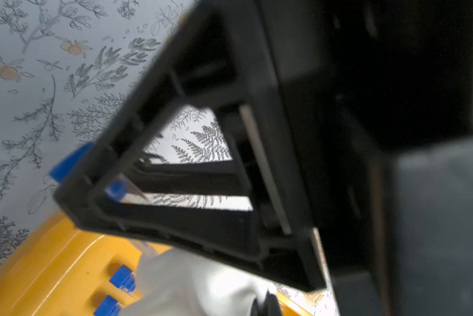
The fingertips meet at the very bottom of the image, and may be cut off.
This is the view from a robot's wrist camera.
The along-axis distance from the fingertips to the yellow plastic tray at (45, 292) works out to 2.4 in.
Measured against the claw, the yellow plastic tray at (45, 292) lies left.
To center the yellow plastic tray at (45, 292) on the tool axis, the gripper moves 6.4 in left and 2.9 in down.
